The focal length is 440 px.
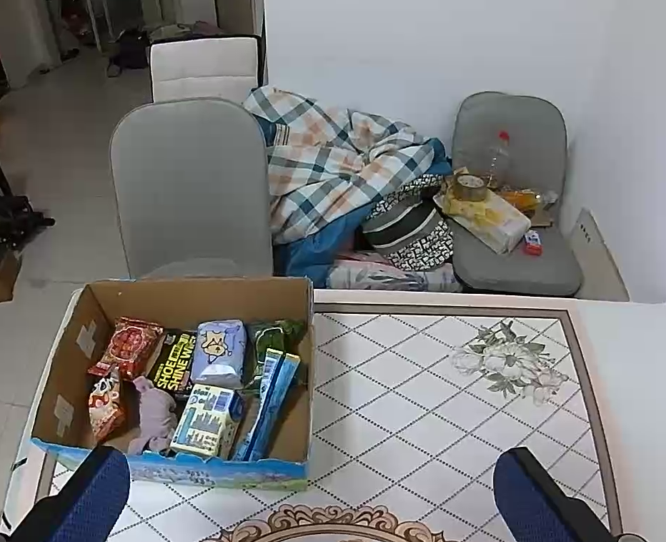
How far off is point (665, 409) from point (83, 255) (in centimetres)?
208.1

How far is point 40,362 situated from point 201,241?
0.920 m

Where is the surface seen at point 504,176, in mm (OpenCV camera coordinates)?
(529, -302, 1275)

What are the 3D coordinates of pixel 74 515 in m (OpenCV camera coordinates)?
(-0.055, 0.051, 0.072)

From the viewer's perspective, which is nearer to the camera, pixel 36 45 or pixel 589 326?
pixel 589 326

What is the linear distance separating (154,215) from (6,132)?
2.940m

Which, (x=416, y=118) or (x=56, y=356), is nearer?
(x=56, y=356)

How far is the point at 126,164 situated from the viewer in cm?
93.5

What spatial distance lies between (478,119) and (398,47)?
313 mm

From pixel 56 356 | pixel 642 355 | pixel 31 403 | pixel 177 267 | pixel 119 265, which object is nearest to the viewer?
pixel 56 356

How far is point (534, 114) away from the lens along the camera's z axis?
1.182 meters

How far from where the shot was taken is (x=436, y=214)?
125.7 centimetres

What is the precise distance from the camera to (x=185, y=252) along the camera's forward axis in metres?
1.093

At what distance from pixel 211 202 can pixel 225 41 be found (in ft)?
2.119

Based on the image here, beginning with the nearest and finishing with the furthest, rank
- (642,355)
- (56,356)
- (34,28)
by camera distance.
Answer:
(56,356) → (642,355) → (34,28)

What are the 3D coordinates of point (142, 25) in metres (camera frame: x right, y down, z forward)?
(-1.777, -2.444, 3.523)

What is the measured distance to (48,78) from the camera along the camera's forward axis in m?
3.481

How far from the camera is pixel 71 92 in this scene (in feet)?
10.232

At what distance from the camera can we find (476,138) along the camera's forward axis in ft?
4.073

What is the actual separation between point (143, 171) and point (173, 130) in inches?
4.92

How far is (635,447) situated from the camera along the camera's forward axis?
20.56 inches

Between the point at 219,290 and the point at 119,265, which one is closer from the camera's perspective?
the point at 219,290

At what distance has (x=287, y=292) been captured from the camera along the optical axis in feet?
1.924
